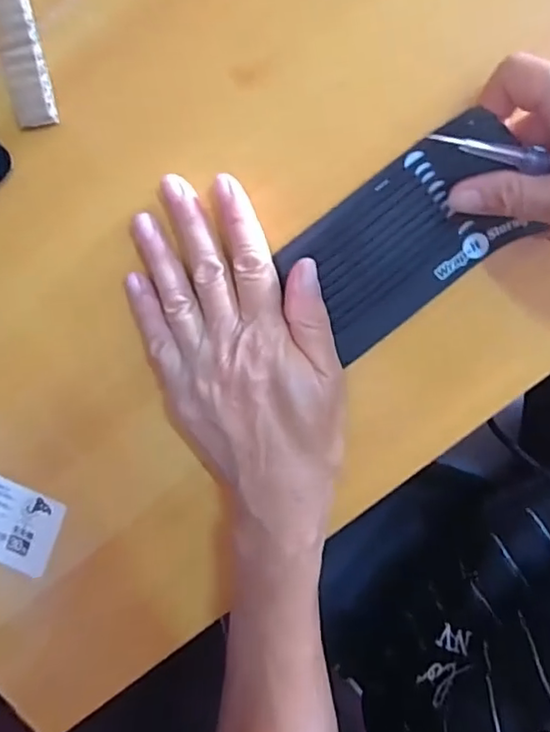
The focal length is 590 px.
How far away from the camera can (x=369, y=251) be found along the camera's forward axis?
28.3 centimetres

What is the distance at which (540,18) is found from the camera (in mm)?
268

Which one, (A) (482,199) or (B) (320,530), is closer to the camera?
(A) (482,199)

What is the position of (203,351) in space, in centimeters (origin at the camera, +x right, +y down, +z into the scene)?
(-3.2, -1.0, 29.4)

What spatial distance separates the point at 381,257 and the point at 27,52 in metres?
0.20

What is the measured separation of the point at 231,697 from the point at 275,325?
0.19 m

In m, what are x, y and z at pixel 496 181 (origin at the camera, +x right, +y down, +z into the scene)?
(0.099, -0.082, 0.242)

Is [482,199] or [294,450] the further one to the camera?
[294,450]

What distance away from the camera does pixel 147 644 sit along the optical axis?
38.1cm

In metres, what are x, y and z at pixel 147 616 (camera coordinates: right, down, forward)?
(-0.070, 0.142, 0.375)

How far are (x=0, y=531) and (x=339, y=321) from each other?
0.775 feet

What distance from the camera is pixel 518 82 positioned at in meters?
0.23

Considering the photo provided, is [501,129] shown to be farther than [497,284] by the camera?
No

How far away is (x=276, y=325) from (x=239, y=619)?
149 mm

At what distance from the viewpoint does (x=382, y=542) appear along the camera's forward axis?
0.46 meters

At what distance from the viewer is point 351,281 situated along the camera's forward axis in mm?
287

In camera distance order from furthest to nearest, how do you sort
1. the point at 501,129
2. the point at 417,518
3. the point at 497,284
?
the point at 417,518 > the point at 497,284 > the point at 501,129

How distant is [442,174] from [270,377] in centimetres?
12.9

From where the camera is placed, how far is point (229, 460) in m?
0.30

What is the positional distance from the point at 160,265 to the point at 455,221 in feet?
0.49

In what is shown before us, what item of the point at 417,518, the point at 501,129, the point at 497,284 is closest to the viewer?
the point at 501,129

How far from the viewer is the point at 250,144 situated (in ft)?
0.98

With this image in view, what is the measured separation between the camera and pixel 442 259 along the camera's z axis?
279 millimetres
